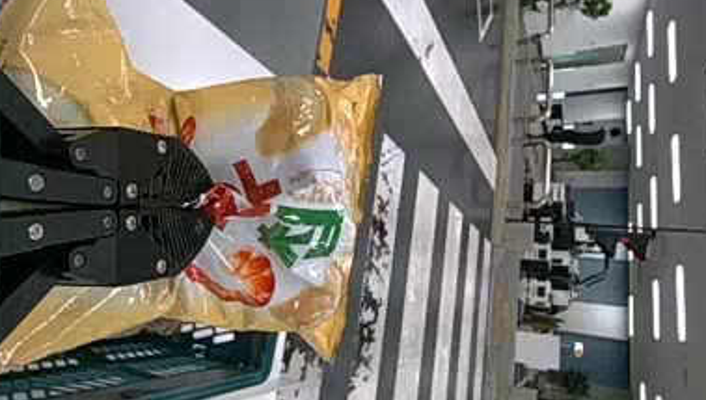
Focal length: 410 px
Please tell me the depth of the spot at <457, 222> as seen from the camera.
Depth: 441.1 centimetres.
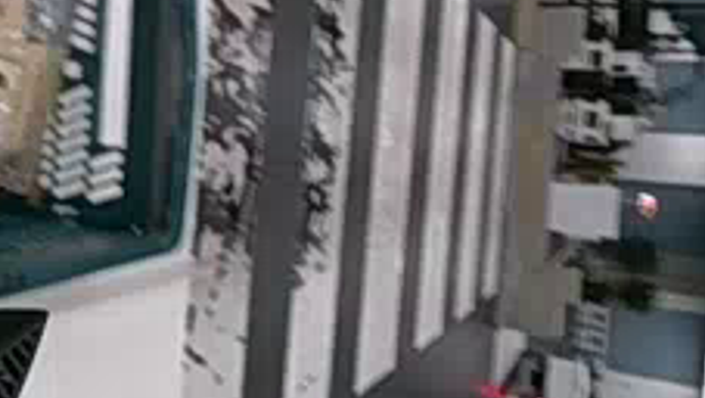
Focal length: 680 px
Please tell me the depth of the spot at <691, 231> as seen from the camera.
Depth: 1337.2 centimetres.
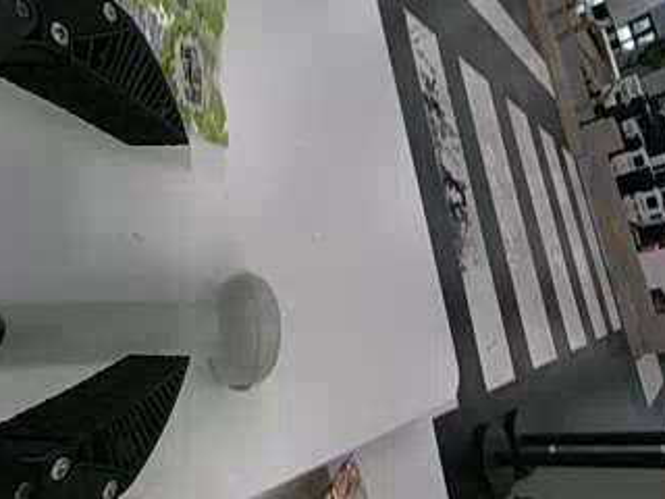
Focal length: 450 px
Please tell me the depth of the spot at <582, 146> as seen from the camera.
Depth: 585.4 centimetres.
